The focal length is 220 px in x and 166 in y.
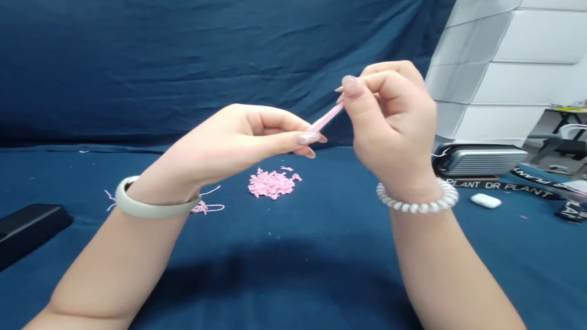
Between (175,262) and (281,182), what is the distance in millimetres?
284

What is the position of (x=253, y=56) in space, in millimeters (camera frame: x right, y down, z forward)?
(-111, -396, 560)

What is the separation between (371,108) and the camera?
14.5 cm

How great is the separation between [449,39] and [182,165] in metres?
0.804

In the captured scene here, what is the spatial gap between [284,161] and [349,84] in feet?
1.764

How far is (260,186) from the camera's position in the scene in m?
0.501

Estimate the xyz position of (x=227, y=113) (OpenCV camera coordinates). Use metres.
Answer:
(-0.050, -0.051, 0.156)

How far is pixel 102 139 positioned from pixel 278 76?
662 millimetres

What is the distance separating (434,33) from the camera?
59.3 centimetres

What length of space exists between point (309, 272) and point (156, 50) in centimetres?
71.5

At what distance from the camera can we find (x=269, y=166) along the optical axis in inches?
24.73

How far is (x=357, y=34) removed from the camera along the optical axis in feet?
1.874

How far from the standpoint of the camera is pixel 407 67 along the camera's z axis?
0.153 meters

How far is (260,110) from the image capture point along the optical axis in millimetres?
161

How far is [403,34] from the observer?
58.6 centimetres

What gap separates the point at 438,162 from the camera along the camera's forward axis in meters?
0.605

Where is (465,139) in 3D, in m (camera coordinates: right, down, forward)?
(0.488, -0.101, 0.642)
